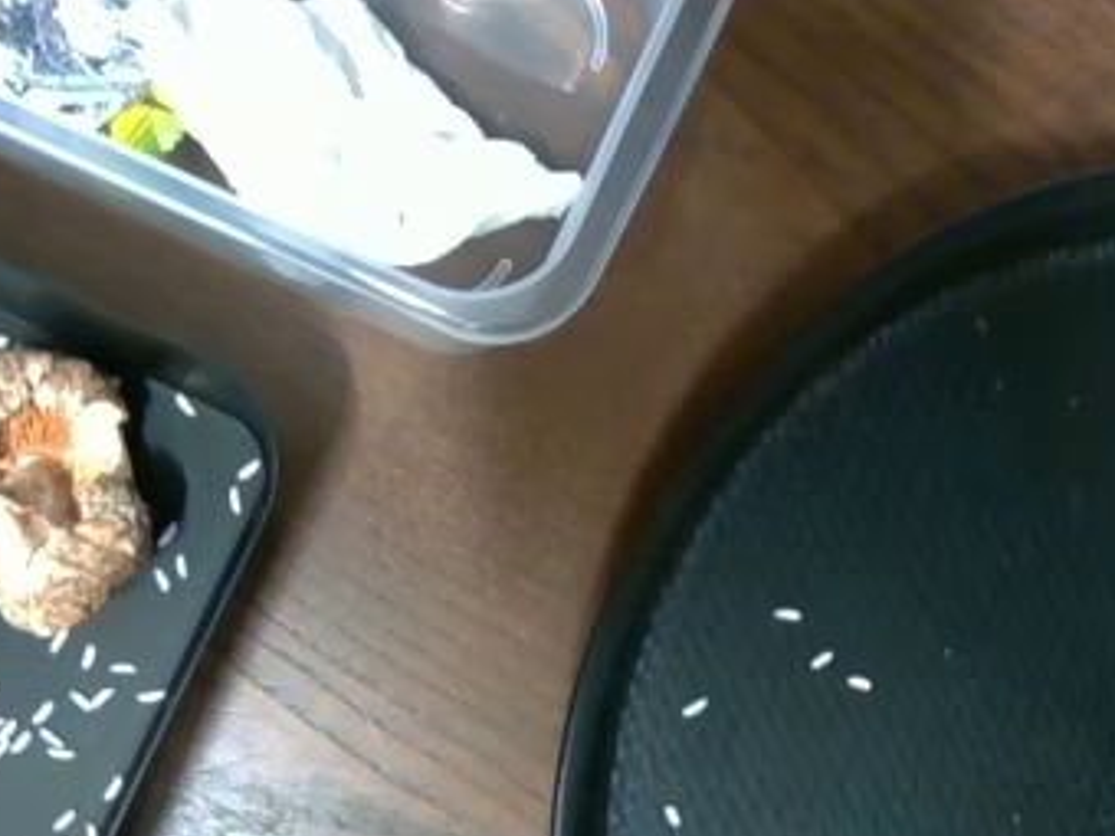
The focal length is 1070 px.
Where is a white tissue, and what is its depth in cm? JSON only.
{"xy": [355, 159], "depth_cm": 24.5}
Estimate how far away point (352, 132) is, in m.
0.244
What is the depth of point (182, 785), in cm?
26.4
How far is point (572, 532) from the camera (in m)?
0.276
